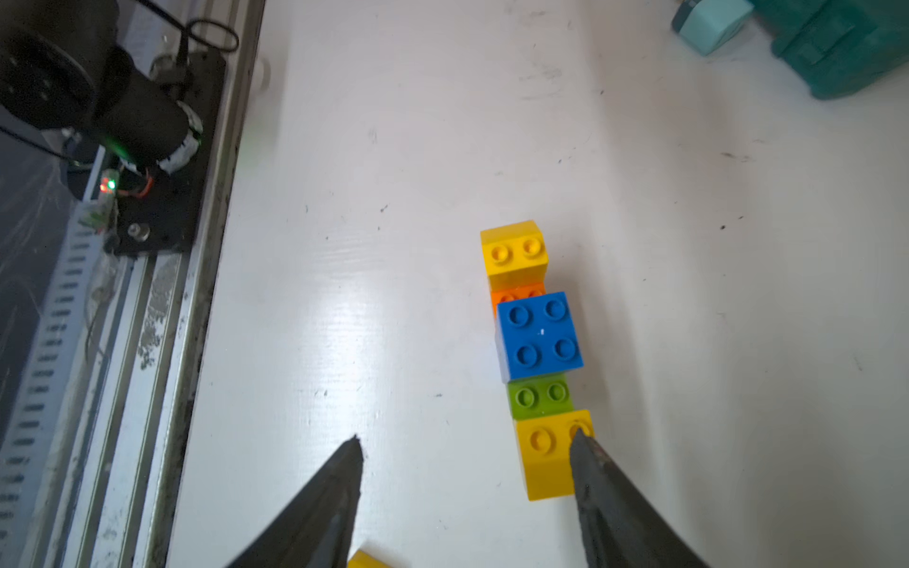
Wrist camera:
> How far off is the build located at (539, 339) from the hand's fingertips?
Distance is 3.0 inches.
